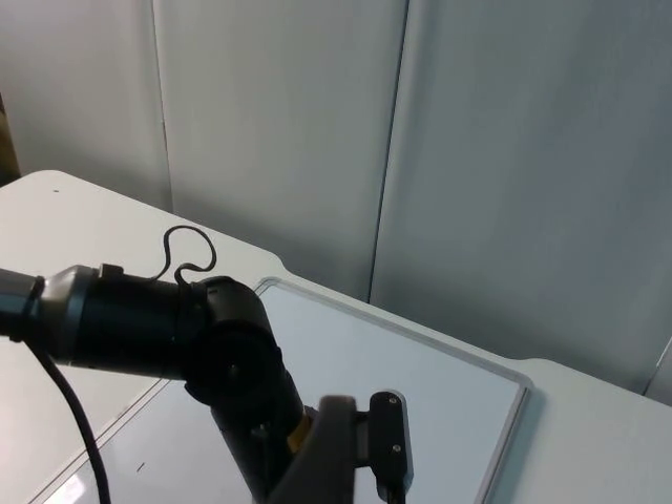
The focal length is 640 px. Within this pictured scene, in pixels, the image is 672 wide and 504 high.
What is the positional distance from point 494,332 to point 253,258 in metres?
0.369

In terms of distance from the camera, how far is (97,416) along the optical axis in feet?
2.338

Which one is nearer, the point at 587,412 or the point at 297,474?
the point at 297,474

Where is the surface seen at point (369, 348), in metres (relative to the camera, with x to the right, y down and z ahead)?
(0.044, 0.100, 0.823)

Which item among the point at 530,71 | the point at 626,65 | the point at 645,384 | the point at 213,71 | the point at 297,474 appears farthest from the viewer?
the point at 213,71

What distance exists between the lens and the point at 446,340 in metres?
0.846

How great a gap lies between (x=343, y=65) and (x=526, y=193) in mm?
276

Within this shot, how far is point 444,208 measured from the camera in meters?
0.840

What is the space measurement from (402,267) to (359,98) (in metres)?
0.252

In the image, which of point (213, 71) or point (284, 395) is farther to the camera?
point (213, 71)

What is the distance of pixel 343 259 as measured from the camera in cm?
98.3

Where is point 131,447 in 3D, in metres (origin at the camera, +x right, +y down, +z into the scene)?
(-0.213, 0.186, 0.675)

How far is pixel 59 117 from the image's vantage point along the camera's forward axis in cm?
115.6

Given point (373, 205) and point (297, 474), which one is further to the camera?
point (373, 205)

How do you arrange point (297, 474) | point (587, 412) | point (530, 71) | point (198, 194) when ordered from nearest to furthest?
point (297, 474)
point (530, 71)
point (587, 412)
point (198, 194)

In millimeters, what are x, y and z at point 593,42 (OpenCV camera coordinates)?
(259, -228, 647)

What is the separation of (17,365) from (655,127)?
0.756 metres

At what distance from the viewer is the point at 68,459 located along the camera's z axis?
664 mm

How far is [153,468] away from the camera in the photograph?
65.7cm

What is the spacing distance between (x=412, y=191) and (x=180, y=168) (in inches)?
16.71

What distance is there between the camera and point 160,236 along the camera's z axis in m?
1.002

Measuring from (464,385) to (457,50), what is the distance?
0.393 metres

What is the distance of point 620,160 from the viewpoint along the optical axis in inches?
27.38
